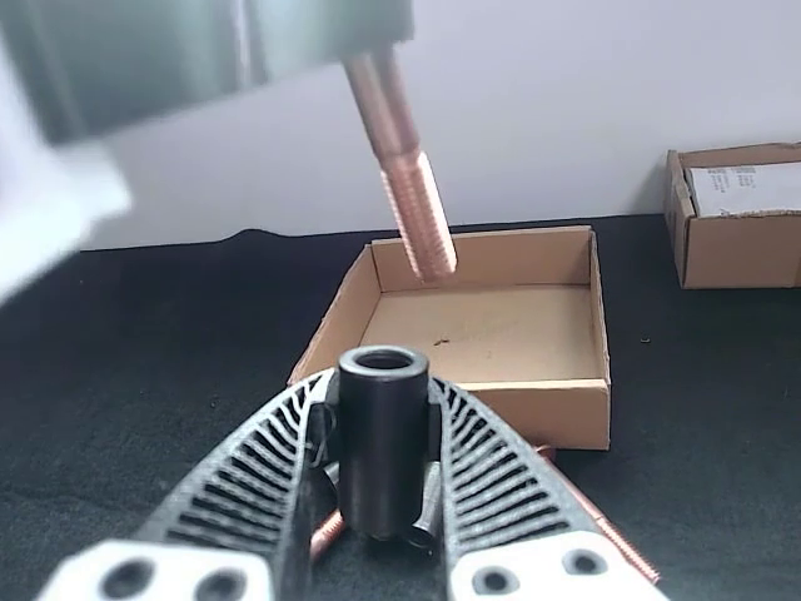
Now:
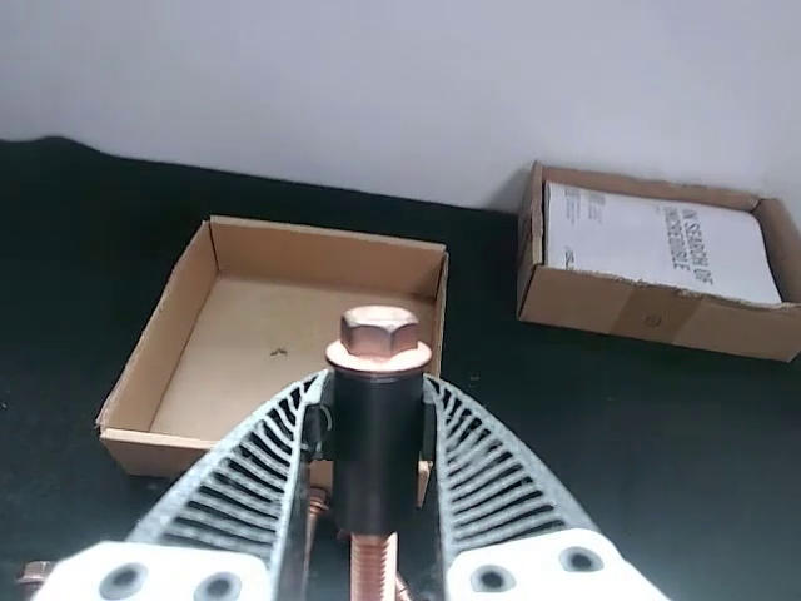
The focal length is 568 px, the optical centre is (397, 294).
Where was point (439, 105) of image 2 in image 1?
[564, 116]
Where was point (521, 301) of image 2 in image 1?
[682, 272]
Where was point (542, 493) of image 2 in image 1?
on the gripper
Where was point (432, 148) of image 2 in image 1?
[564, 159]
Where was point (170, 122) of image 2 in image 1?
[334, 189]
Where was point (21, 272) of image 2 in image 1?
[225, 319]
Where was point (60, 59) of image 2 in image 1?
[249, 155]
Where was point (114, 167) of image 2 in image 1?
[292, 243]
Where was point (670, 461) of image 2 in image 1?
out of view
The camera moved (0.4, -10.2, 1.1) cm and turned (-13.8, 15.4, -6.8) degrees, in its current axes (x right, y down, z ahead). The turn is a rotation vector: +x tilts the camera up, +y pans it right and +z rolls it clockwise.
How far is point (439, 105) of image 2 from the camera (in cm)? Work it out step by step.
Match in image 1: (564, 116)
Lens distortion: small
With the camera's turn undone = (564, 116) rotated by (13.8, -15.4, 6.8) degrees = (445, -23)
Parallax in y = -23 - 105 = -128 px
Pixels from centre = -23 - 294 = -317 px
Depth = (focal length * move down - pixels from centre * move ahead) / parallax = (568 * (-10.2) - (-317) * 1.1) / (-128) = (-5793.6 - (-348.7)) / (-128) = -5444.9 / (-128) = 42.5 cm
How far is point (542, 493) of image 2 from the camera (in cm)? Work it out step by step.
Match in image 1: it moves with the camera, so can't triangulate
Estimated depth ≈ 9.2 cm
